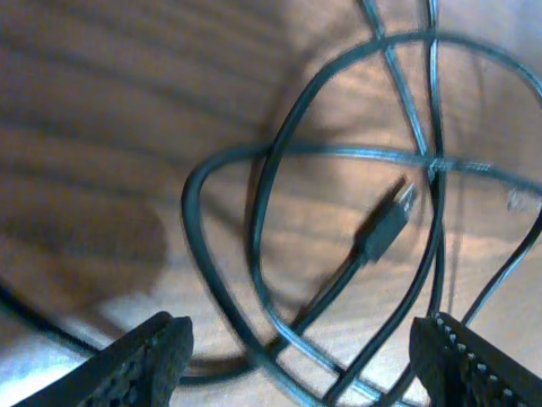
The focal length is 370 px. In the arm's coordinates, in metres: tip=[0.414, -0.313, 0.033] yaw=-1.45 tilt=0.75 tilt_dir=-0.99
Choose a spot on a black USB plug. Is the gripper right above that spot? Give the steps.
Black USB plug: at (384, 224)
Spot straight below the gripper: (227, 289)
Gap right in the image ≈ 0.075 m
Gap up in the image ≈ 0.014 m
Image right, in the arm's axes = (cos(yaw), sin(yaw)) = (cos(-1.45), sin(-1.45)) = (0.121, -0.993)
Image up, in the arm's axes = (-sin(yaw), cos(yaw)) = (0.993, 0.121)
Move = gap right * image right + gap up * image up = 0.075 * (0.121, -0.993) + 0.014 * (0.993, 0.121) = (0.023, -0.073) m
Target = tip + move = (0.414, -0.313) + (0.023, -0.073) = (0.437, -0.386) m
Length of the move = sqrt(0.023^2 + (-0.073)^2) = 0.077 m
Lined up (within 0.02 m)? 0.077 >= 0.02, so no
